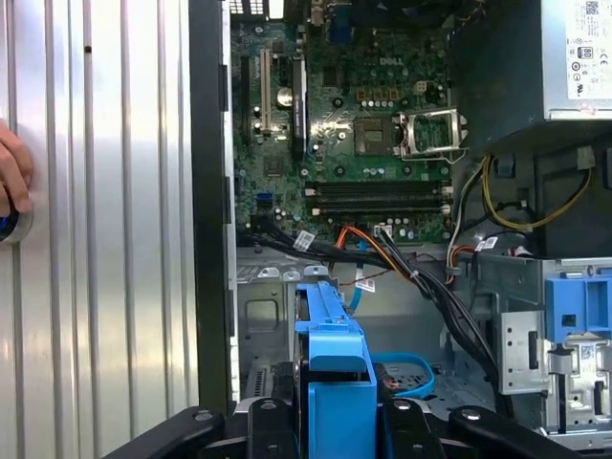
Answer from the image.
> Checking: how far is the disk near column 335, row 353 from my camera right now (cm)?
12.3 centimetres
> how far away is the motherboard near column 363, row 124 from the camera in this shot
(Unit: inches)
16.3 inches
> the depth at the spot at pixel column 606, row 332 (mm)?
279 millimetres
